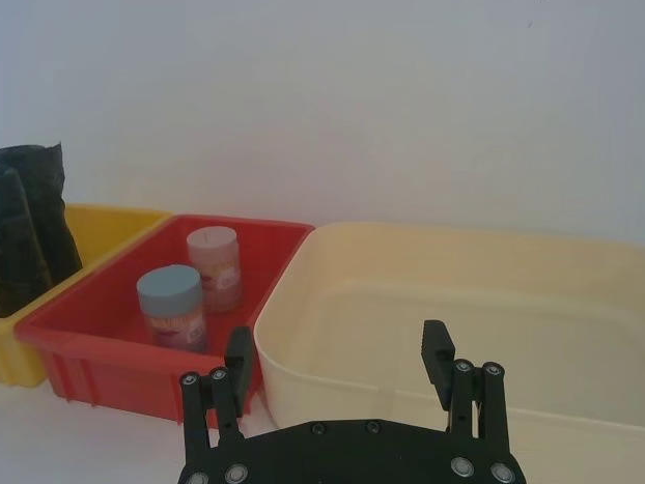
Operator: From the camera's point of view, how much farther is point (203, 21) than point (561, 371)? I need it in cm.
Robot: approximately 10.9 centimetres
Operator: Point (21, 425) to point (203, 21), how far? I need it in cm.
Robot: approximately 42.1 centimetres
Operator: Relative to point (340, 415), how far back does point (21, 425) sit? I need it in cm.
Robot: approximately 7.2 centimetres
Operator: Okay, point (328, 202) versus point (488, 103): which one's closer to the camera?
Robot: point (488, 103)
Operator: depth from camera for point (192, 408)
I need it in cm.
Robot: approximately 13.1 centimetres
